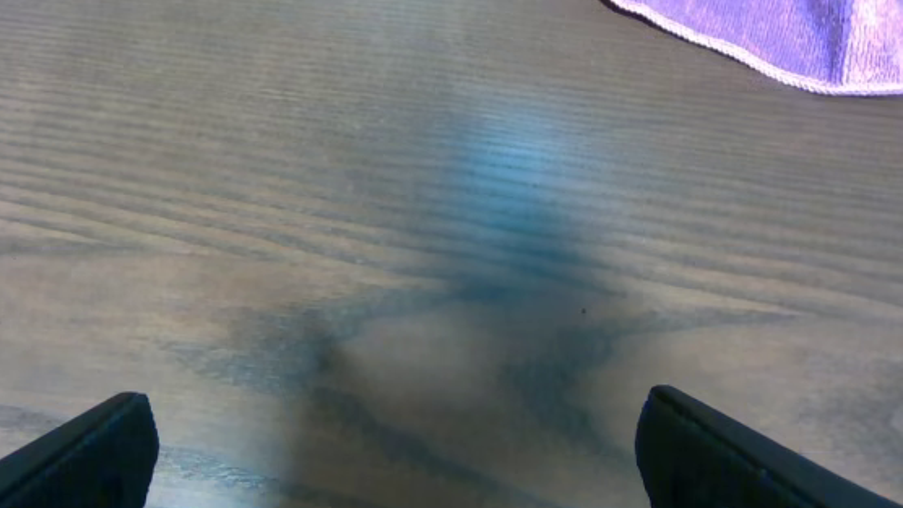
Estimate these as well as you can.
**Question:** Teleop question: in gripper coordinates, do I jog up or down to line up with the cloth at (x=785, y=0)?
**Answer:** Up

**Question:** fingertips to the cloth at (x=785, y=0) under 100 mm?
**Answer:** No

